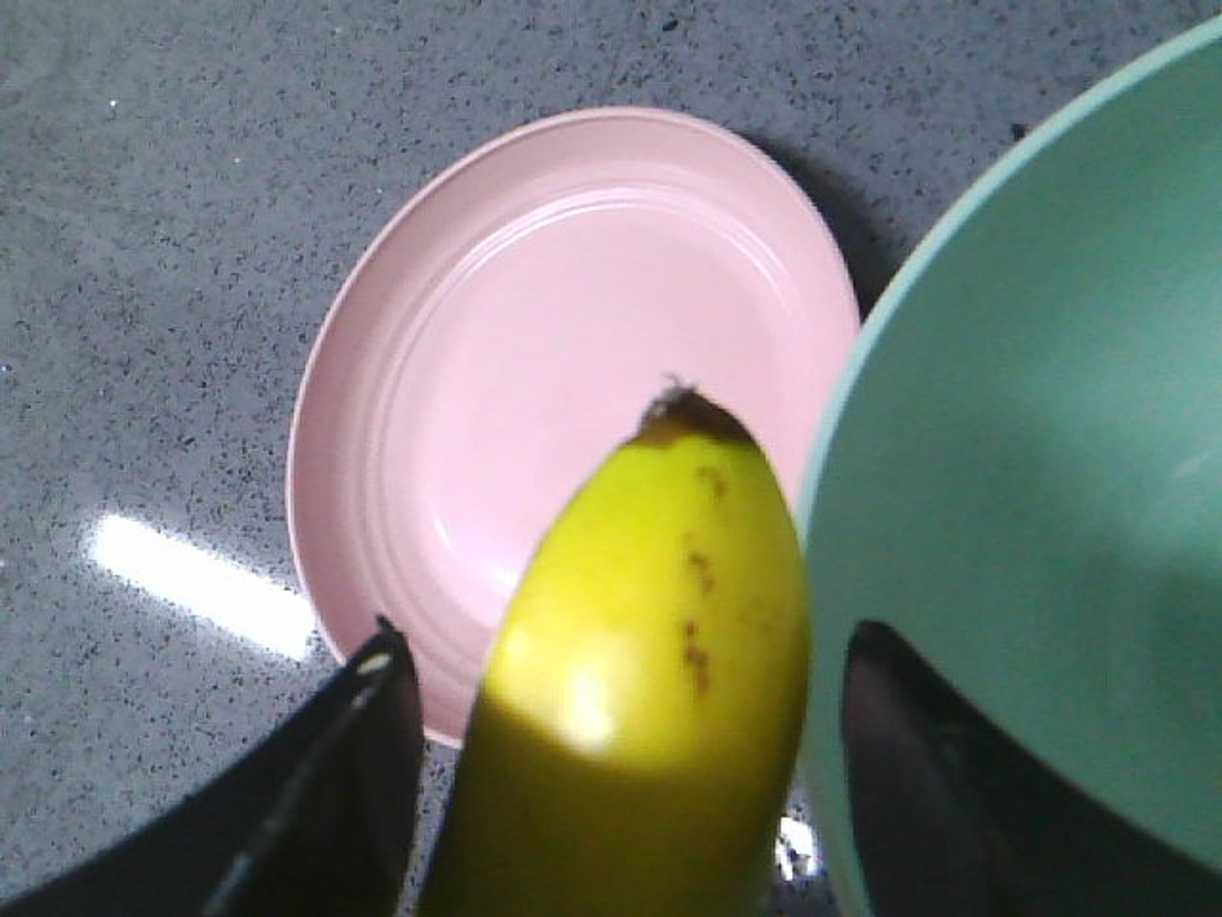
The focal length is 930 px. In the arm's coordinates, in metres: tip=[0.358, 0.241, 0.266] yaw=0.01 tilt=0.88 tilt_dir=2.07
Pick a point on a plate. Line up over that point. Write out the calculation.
Plate: pixel (613, 253)
Going straight down, the gripper lands at: (623, 692)
Offset right in the image: about -0.065 m
Offset up in the image: about 0.154 m
Image right, in the arm's axes = (cos(yaw), sin(yaw)) = (cos(0.01), sin(0.01)) = (1.000, 0.010)
Image up, in the arm's axes = (-sin(yaw), cos(yaw)) = (-0.010, 1.000)
Move = offset right * image right + offset up * image up = -0.065 * (1.000, 0.010) + 0.154 * (-0.010, 1.000) = (-0.067, 0.153) m
Goal = tip + move = (0.358, 0.241) + (-0.067, 0.153) = (0.291, 0.394) m
Length of the move = sqrt((-0.067)^2 + 0.153^2) = 0.167 m
Lined up before moving (within 0.02 m)? 0.167 >= 0.02, so no
